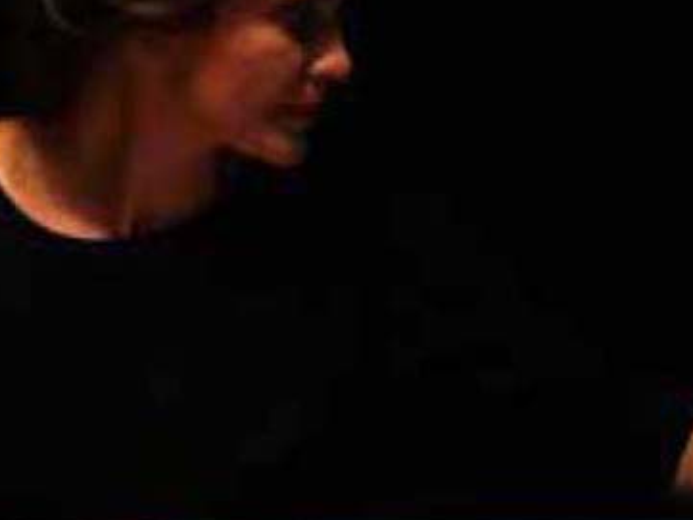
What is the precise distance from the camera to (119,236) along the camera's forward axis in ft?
7.02

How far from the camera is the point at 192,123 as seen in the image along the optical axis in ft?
6.96

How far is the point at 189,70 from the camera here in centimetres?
208

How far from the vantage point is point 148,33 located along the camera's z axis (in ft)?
6.84

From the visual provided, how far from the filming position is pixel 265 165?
2215 millimetres
